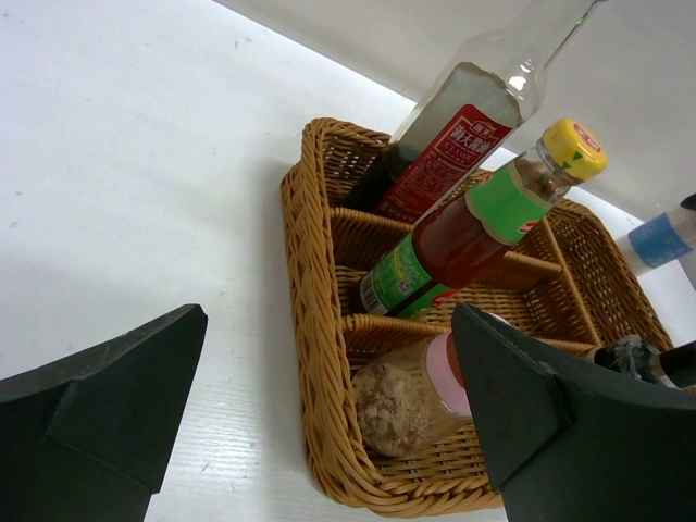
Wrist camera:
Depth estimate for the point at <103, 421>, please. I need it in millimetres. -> ~90 mm
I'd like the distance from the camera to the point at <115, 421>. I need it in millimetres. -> ~94 mm
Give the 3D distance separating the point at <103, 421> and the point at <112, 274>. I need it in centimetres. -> ~20.1 cm
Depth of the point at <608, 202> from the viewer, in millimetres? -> ~766 mm
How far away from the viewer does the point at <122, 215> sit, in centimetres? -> ~29.0 cm
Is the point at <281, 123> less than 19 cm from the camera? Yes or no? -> no
